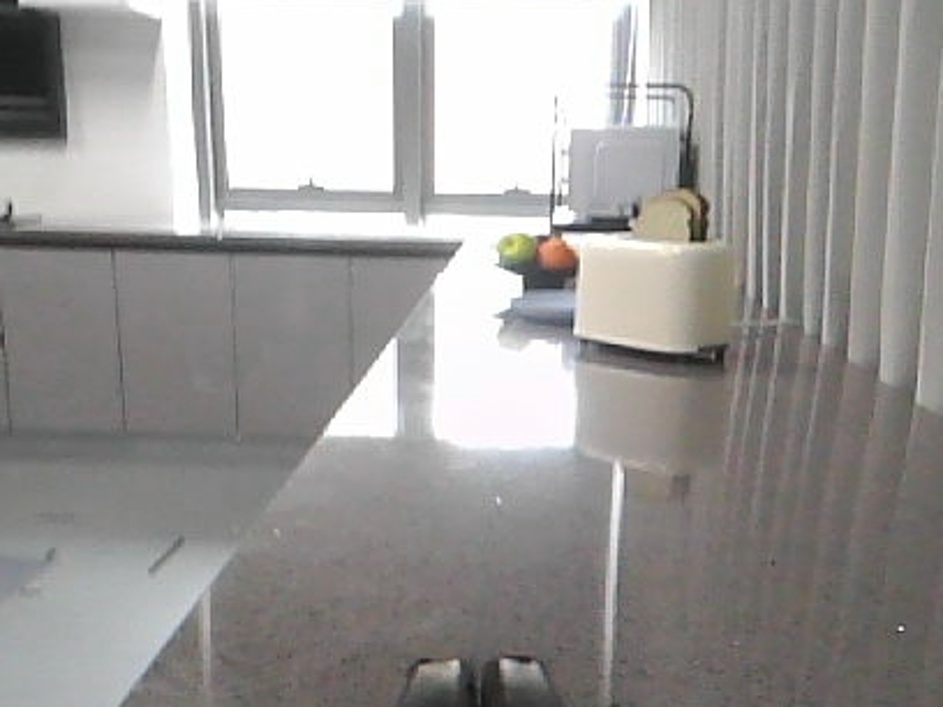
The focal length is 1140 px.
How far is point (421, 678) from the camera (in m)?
0.115
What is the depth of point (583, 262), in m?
1.665
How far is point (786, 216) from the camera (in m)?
2.045
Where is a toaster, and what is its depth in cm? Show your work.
Pixel: (659, 294)
Edge pixels: (575, 289), (737, 301)
Size in pixels = √((737 − 575)² + (301 − 289)²) = 162 px
Actual size ≈ 23.2 cm
Distance from the camera = focal length × actual size ÷ size in pixels = 1140 × 23.2 ÷ 162 = 163.3 cm
